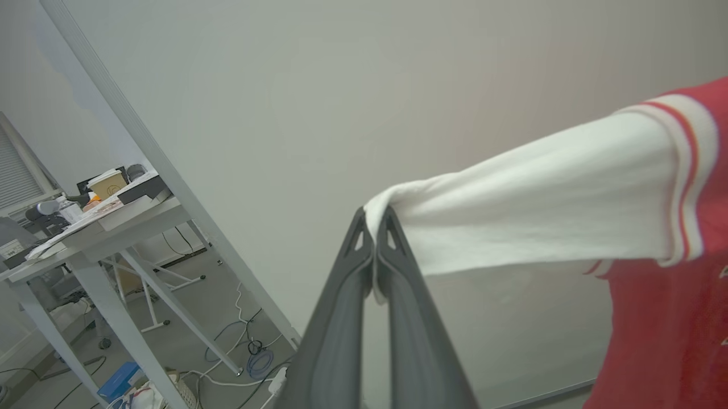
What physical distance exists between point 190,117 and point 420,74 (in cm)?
25.8

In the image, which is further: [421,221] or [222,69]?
[222,69]

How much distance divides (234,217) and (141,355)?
26.28 inches

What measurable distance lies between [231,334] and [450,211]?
1.599 metres

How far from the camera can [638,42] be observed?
0.270 meters

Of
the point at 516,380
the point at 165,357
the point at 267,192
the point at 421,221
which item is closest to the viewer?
the point at 421,221

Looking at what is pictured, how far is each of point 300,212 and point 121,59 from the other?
0.850 ft

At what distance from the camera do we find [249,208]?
36.2 cm

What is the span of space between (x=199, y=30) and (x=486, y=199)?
31.9 cm

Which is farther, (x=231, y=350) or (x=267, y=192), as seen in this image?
(x=231, y=350)

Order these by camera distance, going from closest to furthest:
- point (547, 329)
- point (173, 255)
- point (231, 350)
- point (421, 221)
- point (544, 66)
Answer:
point (421, 221) → point (544, 66) → point (547, 329) → point (231, 350) → point (173, 255)

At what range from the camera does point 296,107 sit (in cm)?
30.3

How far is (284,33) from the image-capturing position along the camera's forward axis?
0.274 meters

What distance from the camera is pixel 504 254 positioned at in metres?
0.119

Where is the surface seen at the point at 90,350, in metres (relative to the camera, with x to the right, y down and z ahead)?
(-1.730, 0.984, 1.655)

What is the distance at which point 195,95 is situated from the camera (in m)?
0.300

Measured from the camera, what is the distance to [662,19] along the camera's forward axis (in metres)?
0.259

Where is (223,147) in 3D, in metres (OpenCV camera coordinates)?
(-0.163, -0.057, 0.322)

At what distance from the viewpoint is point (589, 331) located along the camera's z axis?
0.430 meters

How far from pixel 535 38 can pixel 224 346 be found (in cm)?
160.0

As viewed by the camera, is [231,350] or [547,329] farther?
[231,350]

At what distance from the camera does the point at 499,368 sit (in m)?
0.467

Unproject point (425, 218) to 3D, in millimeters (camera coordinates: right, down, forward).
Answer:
(25, 9, 111)
